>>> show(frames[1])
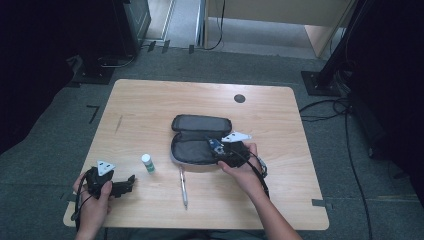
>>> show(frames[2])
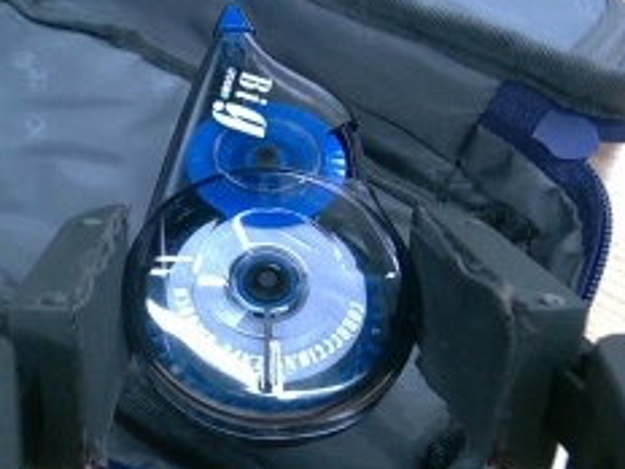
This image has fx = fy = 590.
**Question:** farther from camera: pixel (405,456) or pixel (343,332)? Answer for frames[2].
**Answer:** Pixel (405,456) lies farther out.

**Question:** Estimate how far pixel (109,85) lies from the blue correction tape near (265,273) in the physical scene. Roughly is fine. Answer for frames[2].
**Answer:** 12 cm

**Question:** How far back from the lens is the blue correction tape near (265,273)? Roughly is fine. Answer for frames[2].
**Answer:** Maybe 9 cm.

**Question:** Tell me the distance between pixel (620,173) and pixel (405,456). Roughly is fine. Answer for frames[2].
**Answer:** Roughly 11 cm in a straight line.

